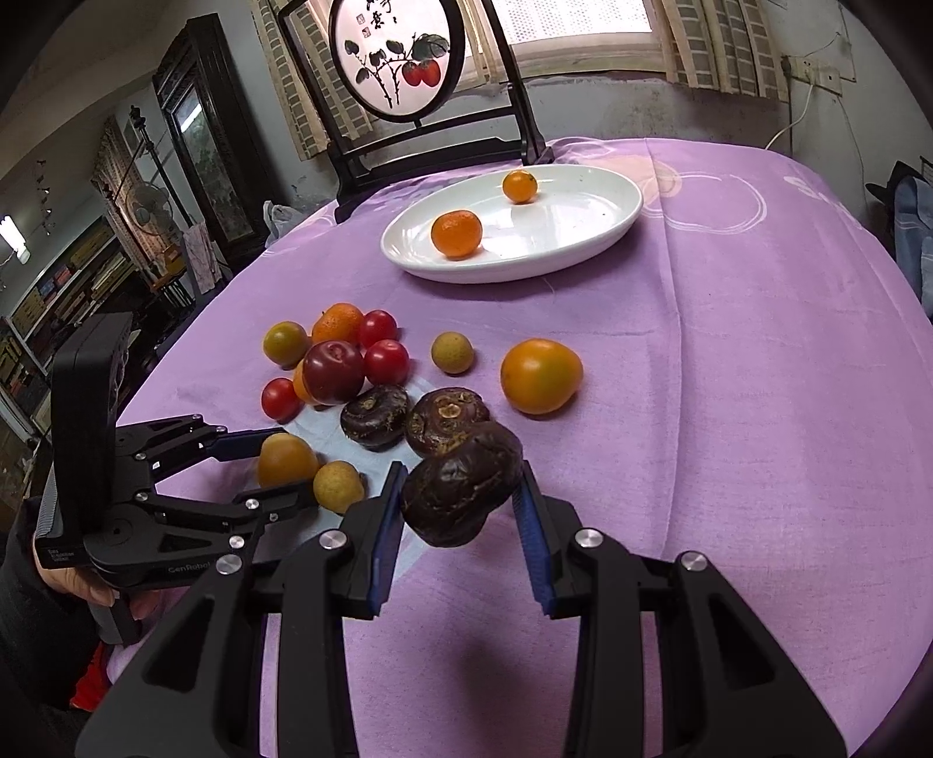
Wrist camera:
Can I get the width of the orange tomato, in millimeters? Maybe 39 mm.
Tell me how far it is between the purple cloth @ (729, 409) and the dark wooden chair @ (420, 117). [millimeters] It comes to 538 mm.
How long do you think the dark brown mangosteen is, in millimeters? close to 44 mm
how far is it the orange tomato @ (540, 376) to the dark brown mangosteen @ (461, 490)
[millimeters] Just about 81 mm.
